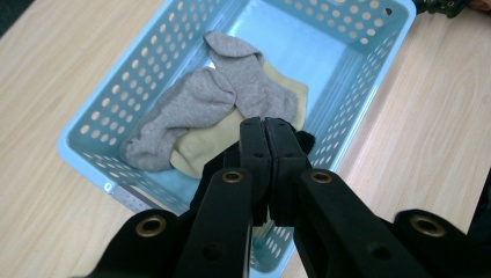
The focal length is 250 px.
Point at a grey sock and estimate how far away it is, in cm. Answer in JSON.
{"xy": [195, 103], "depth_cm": 29.3}
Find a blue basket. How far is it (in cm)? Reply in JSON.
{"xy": [328, 41], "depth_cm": 32.3}
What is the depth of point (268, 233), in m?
0.27
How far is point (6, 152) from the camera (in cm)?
28.9
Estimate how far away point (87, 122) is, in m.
0.22
